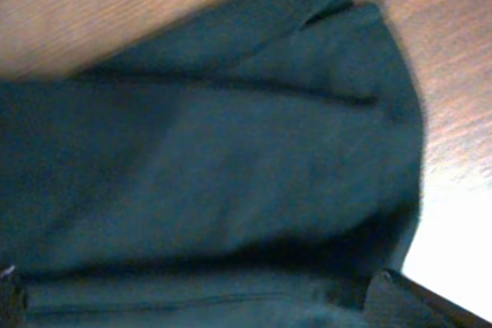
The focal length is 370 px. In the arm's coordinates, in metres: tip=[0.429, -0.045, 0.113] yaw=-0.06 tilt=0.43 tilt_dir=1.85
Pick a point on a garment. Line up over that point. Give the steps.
Garment: at (187, 182)
Spot straight below the gripper: (227, 206)
Gap right in the image: about -0.023 m
Gap up in the image: about 0.014 m
Image right, in the arm's axes = (cos(yaw), sin(yaw)) = (cos(-0.06), sin(-0.06)) = (0.998, -0.060)
Image up, in the arm's axes = (-sin(yaw), cos(yaw)) = (0.060, 0.998)
Move = gap right * image right + gap up * image up = -0.023 * (0.998, -0.060) + 0.014 * (0.060, 0.998) = (-0.022, 0.015) m
Goal = tip + move = (0.429, -0.045) + (-0.022, 0.015) = (0.407, -0.030) m
Length of the move = sqrt((-0.022)^2 + 0.015^2) = 0.027 m
Lined up to begin with (within 0.02 m)? 0.027 >= 0.02, so no
